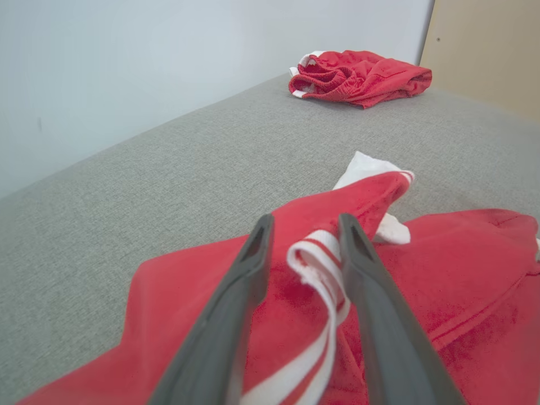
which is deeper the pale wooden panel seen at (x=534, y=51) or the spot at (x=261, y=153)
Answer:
Probably the pale wooden panel seen at (x=534, y=51).
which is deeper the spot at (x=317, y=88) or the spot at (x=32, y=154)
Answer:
Probably the spot at (x=32, y=154).
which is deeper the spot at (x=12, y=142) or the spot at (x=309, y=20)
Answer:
Probably the spot at (x=309, y=20).
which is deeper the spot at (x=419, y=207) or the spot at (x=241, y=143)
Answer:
Probably the spot at (x=241, y=143).
